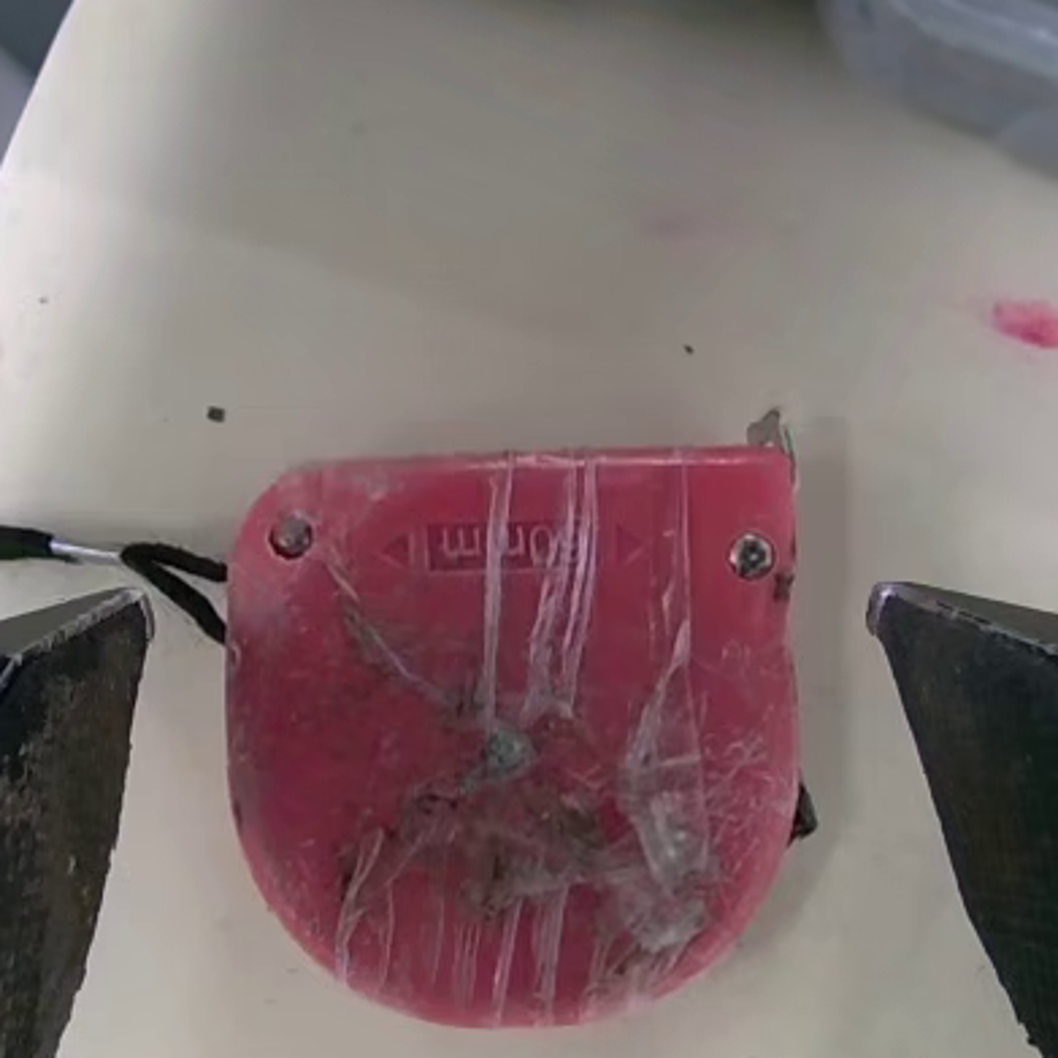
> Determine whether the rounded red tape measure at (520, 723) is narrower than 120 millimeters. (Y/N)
Y.
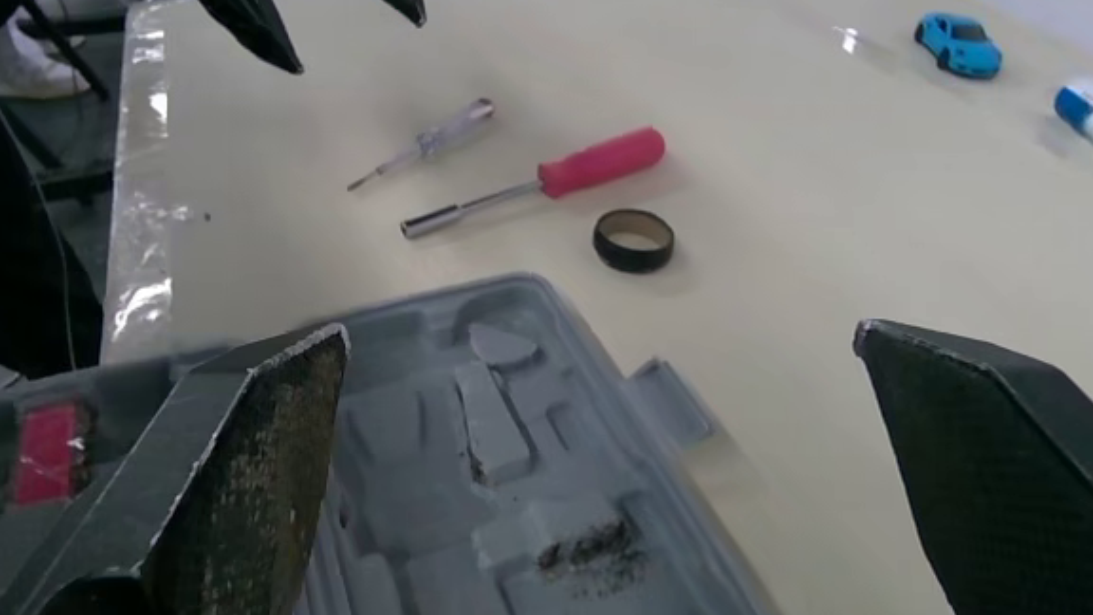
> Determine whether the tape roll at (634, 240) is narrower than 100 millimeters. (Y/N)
Y.
